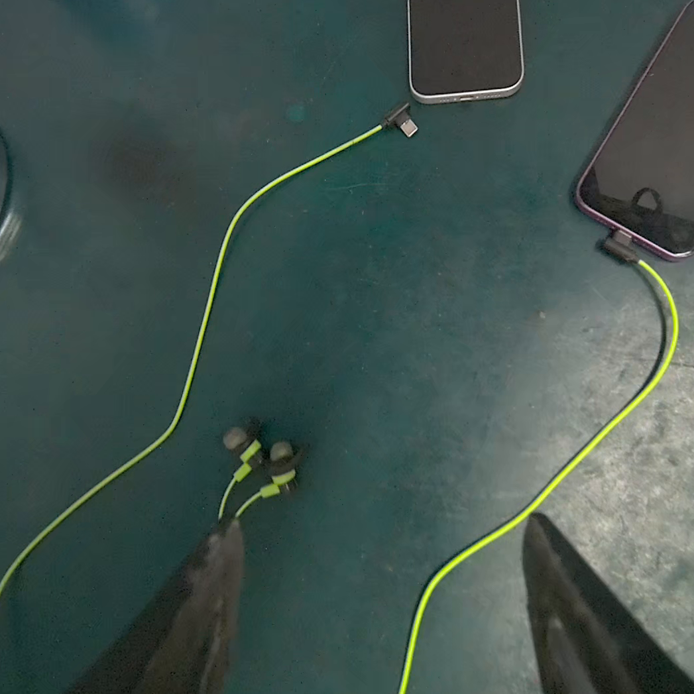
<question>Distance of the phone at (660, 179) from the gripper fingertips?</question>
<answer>9.7 inches away.</answer>
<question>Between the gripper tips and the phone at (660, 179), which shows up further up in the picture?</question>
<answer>In the picture, the phone at (660, 179) appears further up.</answer>
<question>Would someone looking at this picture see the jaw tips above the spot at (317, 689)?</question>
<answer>Yes.</answer>
